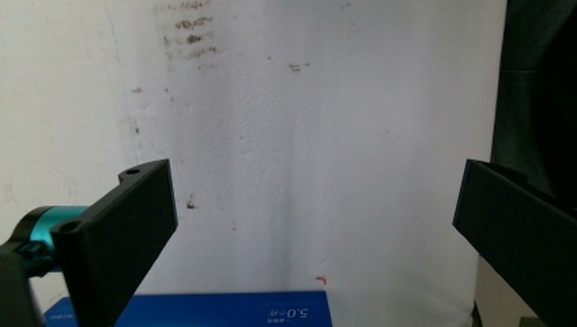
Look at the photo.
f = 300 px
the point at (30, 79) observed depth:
23.2 centimeters.
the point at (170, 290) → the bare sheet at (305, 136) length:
19.0 centimeters.
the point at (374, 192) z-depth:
25.6 centimeters.
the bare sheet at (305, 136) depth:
24.4 centimeters.
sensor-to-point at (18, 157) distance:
24.5 centimeters.
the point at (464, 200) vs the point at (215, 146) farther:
The point at (215, 146).
